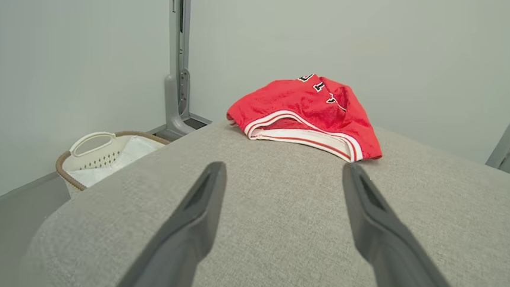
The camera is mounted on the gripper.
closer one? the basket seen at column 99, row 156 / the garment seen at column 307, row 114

the garment

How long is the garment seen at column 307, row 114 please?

0.210 metres

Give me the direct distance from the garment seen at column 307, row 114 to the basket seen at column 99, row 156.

0.570 metres

